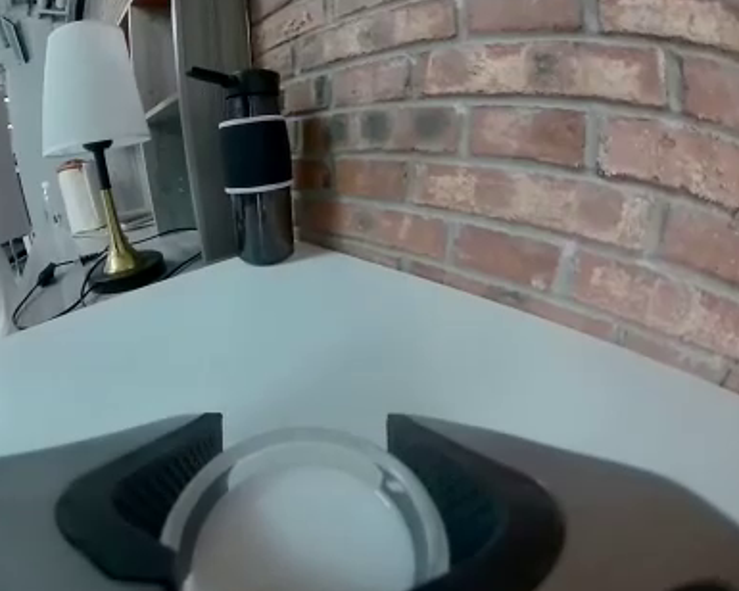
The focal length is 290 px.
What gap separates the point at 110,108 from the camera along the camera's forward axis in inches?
8.80

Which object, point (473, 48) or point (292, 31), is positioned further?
point (292, 31)

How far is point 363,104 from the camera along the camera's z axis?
0.316m

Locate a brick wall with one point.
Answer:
[599,41]

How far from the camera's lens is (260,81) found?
271 millimetres

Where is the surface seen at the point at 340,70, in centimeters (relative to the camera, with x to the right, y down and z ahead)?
(-2.3, -28.6, 31.0)

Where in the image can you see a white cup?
[300, 561]

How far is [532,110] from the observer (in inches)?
8.91

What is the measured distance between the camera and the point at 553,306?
0.282 metres

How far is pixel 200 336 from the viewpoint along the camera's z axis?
0.752ft

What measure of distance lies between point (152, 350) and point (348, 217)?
0.971 feet

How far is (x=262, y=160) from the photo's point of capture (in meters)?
0.306

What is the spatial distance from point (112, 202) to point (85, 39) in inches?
9.37

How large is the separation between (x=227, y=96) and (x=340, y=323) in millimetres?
301

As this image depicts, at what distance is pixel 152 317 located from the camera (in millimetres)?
244

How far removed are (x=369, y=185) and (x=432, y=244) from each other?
0.359 ft

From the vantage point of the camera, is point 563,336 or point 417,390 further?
point 563,336

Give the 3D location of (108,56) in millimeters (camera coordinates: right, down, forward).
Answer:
(-314, -312, 201)

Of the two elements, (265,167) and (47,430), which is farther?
(265,167)
